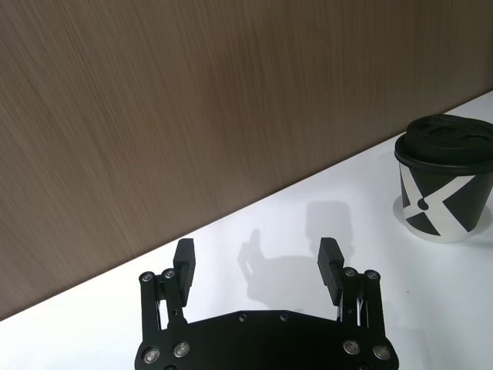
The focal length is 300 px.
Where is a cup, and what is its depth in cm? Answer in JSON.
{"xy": [444, 150], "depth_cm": 24.8}
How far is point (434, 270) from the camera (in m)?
0.261
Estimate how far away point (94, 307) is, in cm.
31.5
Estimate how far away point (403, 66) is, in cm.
46.9
